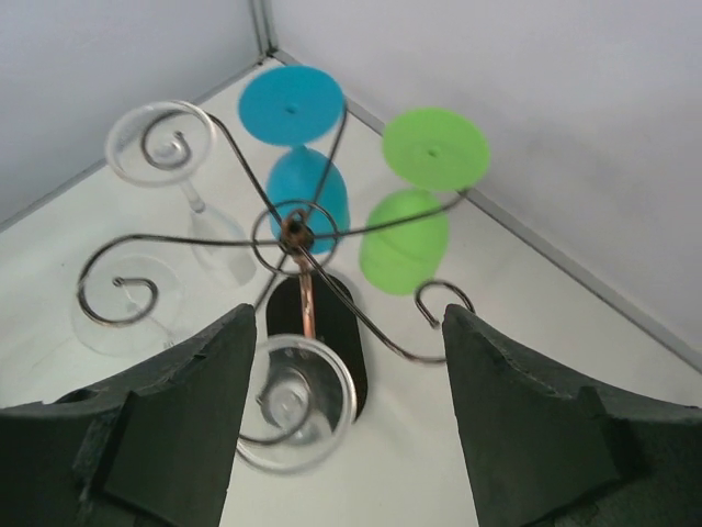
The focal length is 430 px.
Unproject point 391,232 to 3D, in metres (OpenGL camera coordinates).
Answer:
(0.031, 0.026, -0.363)

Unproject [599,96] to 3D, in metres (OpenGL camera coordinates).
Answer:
(0.264, 0.180, -0.457)

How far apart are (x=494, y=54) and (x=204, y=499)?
0.559m

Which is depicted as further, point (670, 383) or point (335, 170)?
point (670, 383)

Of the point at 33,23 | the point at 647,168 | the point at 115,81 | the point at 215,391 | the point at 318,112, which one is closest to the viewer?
the point at 215,391

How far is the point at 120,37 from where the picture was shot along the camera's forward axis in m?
0.652

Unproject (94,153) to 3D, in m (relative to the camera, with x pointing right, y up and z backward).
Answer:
(-0.456, 0.193, -0.745)

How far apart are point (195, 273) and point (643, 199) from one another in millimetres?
587

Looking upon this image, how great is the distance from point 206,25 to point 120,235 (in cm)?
39.9

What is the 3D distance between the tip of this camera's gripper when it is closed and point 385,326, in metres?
0.448

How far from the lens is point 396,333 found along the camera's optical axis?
23.06 inches

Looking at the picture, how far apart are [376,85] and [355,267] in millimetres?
318

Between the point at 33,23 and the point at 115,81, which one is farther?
the point at 115,81

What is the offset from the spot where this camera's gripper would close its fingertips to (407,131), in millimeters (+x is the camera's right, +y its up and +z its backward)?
(39, 111, -155)

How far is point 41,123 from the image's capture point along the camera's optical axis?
0.649 metres

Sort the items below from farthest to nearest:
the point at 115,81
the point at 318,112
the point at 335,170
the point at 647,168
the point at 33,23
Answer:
1. the point at 115,81
2. the point at 33,23
3. the point at 647,168
4. the point at 335,170
5. the point at 318,112

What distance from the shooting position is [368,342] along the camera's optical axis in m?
0.579

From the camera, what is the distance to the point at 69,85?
64.4cm

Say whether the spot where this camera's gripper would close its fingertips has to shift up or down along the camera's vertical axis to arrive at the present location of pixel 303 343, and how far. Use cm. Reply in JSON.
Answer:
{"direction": "down", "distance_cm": 2.8}

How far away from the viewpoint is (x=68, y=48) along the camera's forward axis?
61.1 cm

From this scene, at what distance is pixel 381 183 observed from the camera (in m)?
0.697

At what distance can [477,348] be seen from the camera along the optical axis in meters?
0.109

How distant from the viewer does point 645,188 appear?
1.602 feet

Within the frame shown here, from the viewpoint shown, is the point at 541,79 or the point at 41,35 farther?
the point at 41,35

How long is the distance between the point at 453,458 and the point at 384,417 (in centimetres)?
9.5

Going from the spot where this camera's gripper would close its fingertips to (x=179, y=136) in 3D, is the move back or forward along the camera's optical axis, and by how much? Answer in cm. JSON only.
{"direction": "forward", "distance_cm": 14.1}
